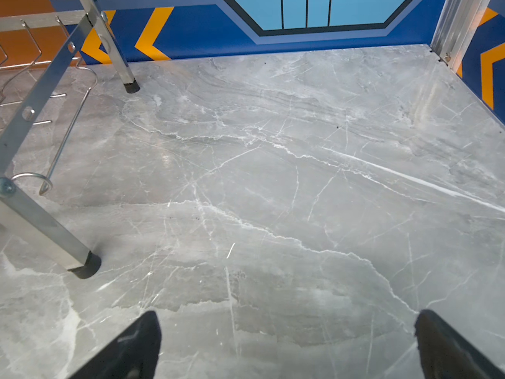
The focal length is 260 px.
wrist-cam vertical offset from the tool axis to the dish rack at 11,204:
up by 17 millimetres
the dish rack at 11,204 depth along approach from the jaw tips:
50 millimetres
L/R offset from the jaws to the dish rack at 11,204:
left by 137 millimetres
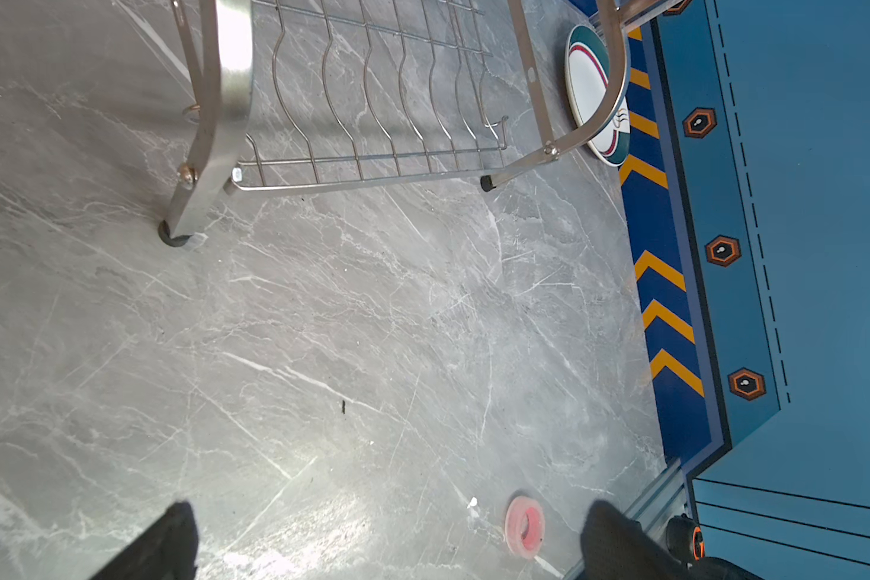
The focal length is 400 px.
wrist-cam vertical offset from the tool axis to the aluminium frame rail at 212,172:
up by 59 millimetres
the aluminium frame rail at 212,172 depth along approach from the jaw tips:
96 millimetres
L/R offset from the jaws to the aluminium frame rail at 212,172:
left by 67 millimetres
